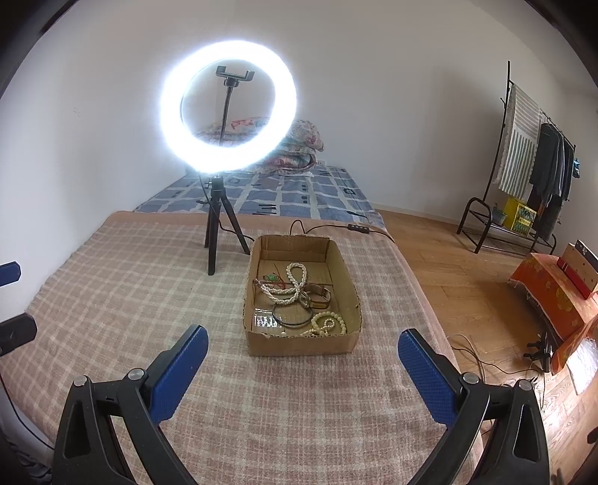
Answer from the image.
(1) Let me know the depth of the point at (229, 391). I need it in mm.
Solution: 266
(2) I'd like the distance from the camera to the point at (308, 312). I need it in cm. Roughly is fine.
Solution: 40
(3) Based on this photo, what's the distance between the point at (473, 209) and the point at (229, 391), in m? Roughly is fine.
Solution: 2.19
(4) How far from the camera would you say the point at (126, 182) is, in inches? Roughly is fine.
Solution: 26
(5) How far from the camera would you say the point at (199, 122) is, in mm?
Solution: 1184
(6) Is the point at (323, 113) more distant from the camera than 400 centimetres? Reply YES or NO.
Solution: NO.
